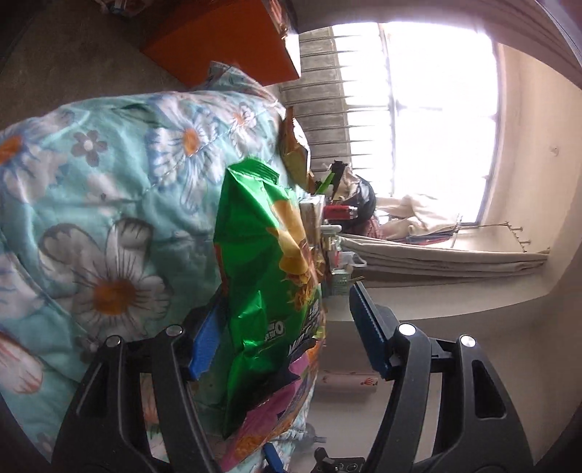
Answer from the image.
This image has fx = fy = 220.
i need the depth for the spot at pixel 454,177 approx. 209.7 cm
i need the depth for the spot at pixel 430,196 approx. 200.0 cm
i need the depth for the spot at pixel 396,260 approx. 148.8 cm
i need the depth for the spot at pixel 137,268 approx. 7.9 cm
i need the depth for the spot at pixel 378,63 approx. 149.3 cm
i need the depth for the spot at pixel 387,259 approx. 151.1 cm
